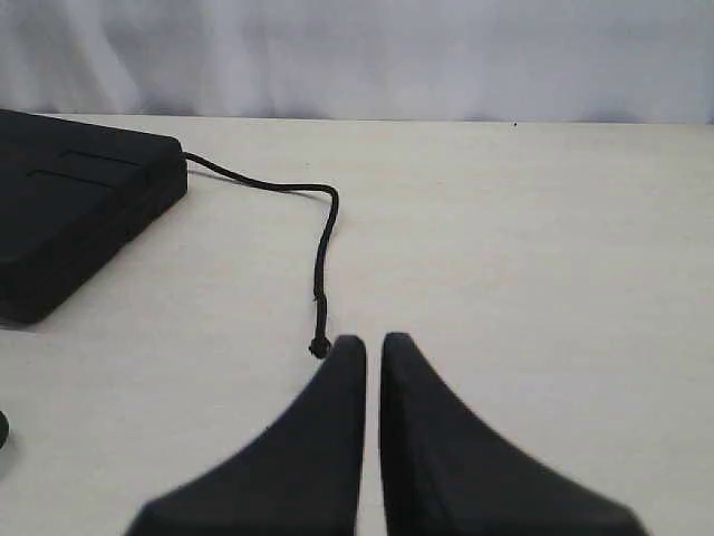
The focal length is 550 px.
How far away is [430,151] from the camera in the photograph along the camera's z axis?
2.044ft

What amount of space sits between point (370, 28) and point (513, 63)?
16.7cm

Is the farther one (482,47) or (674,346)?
(482,47)

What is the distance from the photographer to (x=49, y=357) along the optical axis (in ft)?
1.198

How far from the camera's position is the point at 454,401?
0.087 meters

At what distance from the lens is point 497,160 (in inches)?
23.80

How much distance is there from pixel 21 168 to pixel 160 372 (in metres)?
0.232

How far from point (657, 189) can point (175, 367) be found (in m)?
0.478

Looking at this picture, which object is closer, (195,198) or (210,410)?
(210,410)

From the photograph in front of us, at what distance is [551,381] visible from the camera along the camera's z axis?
1.144ft

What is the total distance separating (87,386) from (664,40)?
0.643 meters

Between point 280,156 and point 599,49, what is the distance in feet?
1.221

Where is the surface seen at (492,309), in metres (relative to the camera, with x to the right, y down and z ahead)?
(0.101, 0.047, 0.407)

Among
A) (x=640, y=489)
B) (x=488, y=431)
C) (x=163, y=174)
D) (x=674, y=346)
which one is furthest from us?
(x=163, y=174)

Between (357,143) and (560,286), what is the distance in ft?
1.000

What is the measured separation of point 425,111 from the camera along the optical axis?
67.8cm

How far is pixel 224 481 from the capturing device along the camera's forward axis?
0.203 feet

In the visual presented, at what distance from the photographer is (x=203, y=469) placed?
0.988 ft

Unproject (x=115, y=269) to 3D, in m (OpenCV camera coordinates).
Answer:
(-0.192, 0.019, 0.441)

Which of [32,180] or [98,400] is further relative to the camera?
[32,180]

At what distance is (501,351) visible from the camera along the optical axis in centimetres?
37.2

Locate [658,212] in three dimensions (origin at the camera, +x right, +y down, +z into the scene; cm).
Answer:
(28.1, -3.1, 51.6)

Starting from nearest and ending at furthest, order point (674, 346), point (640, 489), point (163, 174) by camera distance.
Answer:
point (640, 489) < point (674, 346) < point (163, 174)
